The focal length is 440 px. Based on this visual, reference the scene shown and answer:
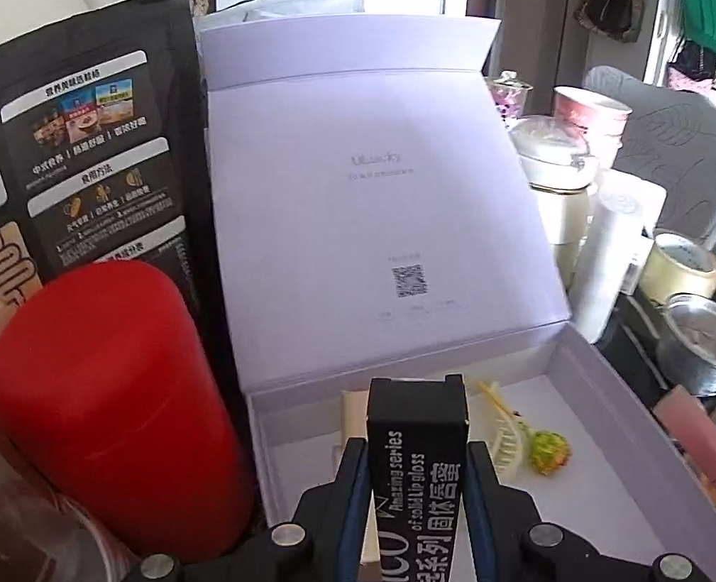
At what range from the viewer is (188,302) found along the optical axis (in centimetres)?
26.2

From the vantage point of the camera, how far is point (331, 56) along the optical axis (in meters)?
0.294

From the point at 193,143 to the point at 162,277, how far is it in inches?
3.96

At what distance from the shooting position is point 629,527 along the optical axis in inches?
7.97

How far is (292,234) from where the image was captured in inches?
10.41

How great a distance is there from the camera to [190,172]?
23.9cm

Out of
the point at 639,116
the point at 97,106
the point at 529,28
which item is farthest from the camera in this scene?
the point at 529,28

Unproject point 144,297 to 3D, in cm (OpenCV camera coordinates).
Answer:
(-8.6, 0.1, 16.0)

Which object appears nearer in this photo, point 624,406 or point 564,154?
point 624,406

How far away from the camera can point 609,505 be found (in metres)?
0.217

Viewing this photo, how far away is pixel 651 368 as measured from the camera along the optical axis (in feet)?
1.026

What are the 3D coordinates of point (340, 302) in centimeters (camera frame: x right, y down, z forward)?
(-1.0, 0.7, 25.6)

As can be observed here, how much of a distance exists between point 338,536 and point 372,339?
0.585 ft

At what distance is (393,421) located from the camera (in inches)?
3.94

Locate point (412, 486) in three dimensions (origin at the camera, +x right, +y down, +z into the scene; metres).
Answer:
(0.014, 0.051, 0.105)

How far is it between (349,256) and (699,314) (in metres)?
0.320

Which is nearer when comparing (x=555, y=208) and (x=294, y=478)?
(x=294, y=478)

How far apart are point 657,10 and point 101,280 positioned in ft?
6.686

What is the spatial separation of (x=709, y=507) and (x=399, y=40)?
0.372 m

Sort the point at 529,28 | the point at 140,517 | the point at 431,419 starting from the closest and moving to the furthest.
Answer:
the point at 431,419 < the point at 140,517 < the point at 529,28

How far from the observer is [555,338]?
0.284 metres

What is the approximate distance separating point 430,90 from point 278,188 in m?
0.145

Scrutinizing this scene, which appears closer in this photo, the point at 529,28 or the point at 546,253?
the point at 546,253
